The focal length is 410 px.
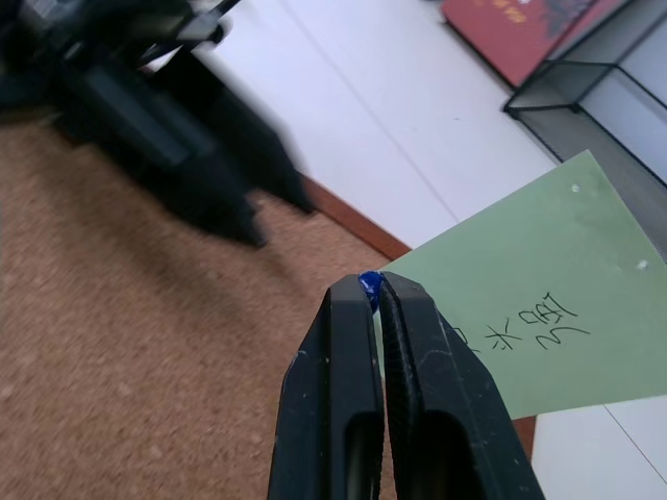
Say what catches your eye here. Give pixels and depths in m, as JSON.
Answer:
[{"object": "note", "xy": [521, 301], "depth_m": 0.123}]

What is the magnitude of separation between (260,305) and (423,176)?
0.195m

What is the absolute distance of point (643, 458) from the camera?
24.1 centimetres

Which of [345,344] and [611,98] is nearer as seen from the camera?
[345,344]

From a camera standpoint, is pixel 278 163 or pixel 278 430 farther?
pixel 278 163

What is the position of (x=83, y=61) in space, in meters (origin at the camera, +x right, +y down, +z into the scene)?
(-0.070, -0.054, 0.114)

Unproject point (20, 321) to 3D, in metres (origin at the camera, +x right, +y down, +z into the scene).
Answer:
(-0.113, 0.026, 0.147)

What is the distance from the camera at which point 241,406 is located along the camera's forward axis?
160 mm

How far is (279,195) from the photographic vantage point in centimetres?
15.6

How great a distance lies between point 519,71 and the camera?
20.17 inches

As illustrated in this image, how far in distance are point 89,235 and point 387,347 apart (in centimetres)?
15.4

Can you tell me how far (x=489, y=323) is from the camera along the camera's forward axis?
0.128m

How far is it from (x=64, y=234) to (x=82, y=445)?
8.7 centimetres

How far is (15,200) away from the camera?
17.2 centimetres

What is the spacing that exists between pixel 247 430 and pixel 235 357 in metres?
0.030

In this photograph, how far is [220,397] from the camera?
159mm

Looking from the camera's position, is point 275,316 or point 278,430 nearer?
point 278,430

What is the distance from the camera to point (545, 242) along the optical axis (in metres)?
0.116
